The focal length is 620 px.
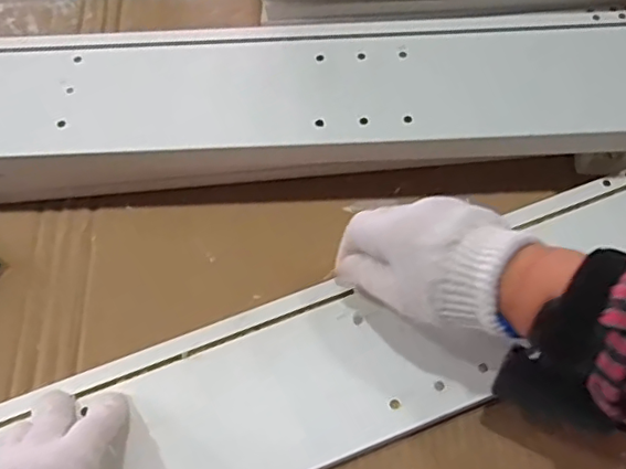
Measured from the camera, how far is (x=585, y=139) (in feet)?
1.41

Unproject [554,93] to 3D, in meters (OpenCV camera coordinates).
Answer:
(0.183, -0.106, 0.459)

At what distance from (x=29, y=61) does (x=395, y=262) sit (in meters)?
0.34

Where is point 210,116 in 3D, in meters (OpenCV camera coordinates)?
(-0.074, -0.086, 0.472)

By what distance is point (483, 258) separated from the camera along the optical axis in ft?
1.08

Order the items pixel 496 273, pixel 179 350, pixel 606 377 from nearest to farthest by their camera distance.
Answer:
pixel 606 377 → pixel 496 273 → pixel 179 350

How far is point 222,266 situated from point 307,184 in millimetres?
91

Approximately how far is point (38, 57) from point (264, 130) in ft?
0.65

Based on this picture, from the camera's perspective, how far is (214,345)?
0.43 metres

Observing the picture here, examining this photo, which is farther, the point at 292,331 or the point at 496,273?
the point at 292,331

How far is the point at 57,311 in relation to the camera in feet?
1.55

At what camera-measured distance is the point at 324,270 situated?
45.8 centimetres

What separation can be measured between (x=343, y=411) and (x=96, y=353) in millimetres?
187

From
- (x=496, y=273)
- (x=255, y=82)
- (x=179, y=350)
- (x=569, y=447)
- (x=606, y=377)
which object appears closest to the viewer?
(x=606, y=377)

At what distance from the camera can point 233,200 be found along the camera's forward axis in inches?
19.42

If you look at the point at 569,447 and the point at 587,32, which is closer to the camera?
the point at 569,447

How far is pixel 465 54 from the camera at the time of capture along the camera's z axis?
47.5 centimetres

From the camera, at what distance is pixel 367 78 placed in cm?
47.3

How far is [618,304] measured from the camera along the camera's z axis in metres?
0.28

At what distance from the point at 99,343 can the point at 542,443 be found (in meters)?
0.32

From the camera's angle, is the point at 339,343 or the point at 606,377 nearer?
the point at 606,377

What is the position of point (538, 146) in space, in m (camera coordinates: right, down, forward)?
(0.164, -0.063, 0.440)

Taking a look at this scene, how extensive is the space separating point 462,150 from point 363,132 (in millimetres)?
73
